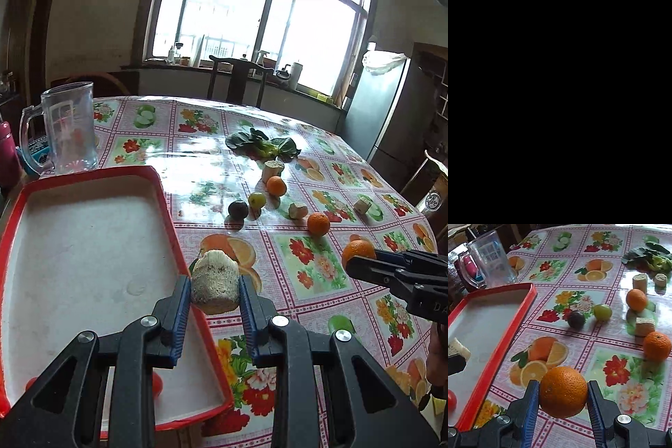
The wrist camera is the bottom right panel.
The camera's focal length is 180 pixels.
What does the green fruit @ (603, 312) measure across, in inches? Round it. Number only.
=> 1
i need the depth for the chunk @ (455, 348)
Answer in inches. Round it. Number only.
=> 7
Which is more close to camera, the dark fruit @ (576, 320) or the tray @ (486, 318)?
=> dark fruit
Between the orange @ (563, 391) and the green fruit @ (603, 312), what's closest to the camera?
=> orange
